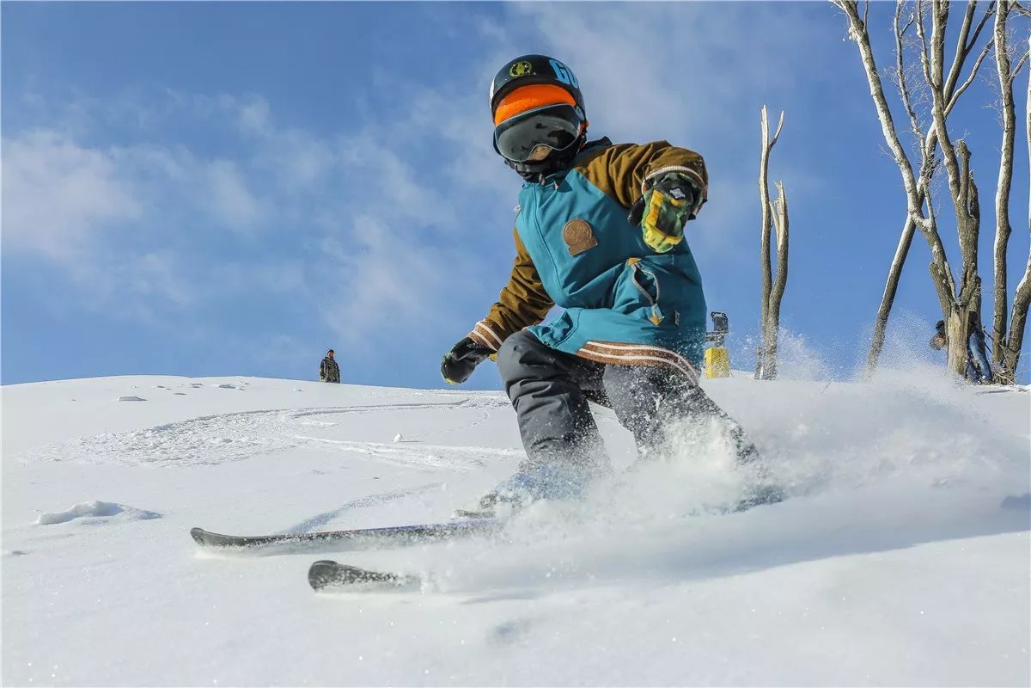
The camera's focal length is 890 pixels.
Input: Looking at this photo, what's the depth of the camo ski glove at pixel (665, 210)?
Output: Around 1944 mm.
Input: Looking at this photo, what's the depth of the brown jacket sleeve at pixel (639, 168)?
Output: Around 2101 mm.
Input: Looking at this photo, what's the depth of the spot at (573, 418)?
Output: Around 2163 mm.
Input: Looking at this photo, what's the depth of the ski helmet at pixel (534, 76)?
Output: Around 2306 mm.
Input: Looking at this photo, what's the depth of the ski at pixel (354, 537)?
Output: Around 1689 mm.
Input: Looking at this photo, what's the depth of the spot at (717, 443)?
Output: Around 1939 mm.
